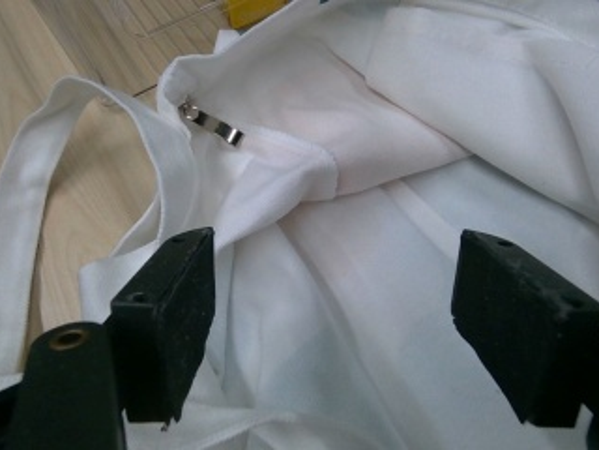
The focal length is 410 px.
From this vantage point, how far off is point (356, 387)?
About 0.17 m.
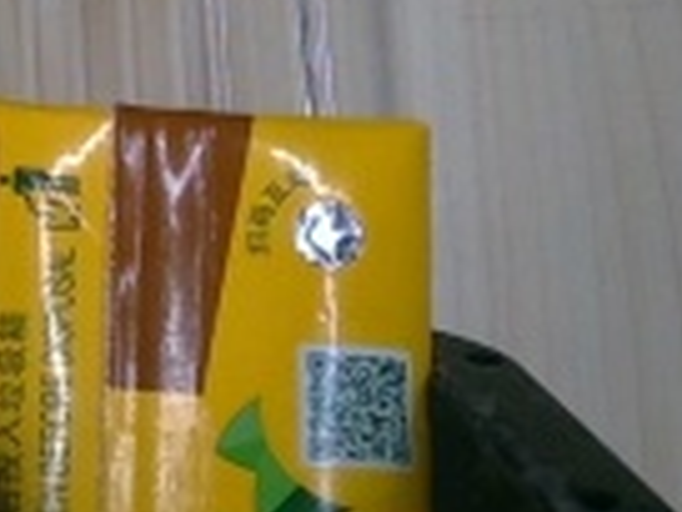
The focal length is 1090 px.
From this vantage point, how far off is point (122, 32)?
About 0.23 m.
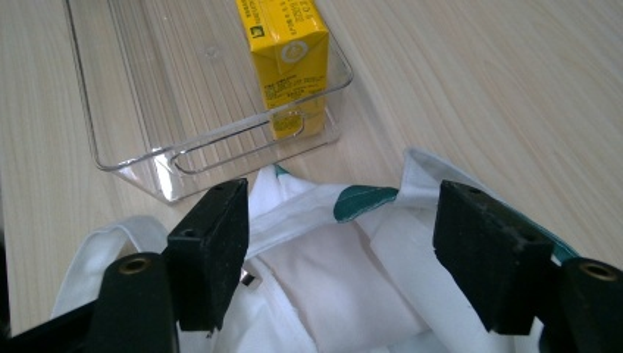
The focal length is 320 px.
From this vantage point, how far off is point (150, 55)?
About 0.30 m.
